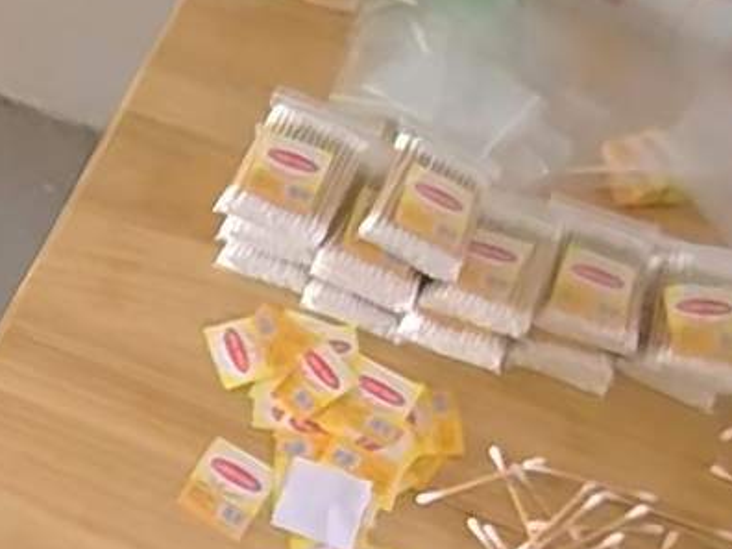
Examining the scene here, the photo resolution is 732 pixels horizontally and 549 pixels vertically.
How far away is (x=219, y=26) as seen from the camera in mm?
712

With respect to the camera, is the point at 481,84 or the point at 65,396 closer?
the point at 65,396

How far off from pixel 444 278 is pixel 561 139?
170mm

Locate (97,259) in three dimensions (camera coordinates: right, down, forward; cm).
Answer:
(-15.5, -0.8, 60.6)

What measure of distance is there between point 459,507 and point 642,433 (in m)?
0.122

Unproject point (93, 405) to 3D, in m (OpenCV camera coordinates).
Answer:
(-0.146, 0.070, 0.563)

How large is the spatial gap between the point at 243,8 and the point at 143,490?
13.57 inches

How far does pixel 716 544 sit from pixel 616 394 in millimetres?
98

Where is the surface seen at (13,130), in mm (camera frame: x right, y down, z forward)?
(-406, -166, 1196)

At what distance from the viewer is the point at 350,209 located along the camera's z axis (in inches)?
23.23

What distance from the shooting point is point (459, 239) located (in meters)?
0.586

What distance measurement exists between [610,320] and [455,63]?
0.218m

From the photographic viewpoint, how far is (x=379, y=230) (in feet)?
1.882

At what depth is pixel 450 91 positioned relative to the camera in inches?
27.76

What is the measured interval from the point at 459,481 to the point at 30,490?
224 mm

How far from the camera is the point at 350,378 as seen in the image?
59.6 centimetres

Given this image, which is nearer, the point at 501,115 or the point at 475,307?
the point at 475,307

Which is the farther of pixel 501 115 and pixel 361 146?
pixel 501 115

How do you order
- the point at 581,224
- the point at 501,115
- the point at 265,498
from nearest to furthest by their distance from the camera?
1. the point at 265,498
2. the point at 581,224
3. the point at 501,115

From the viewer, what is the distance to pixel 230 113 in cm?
67.9

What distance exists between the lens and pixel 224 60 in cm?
70.0

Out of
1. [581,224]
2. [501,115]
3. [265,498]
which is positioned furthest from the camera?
[501,115]

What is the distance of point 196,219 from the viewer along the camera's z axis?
0.639m
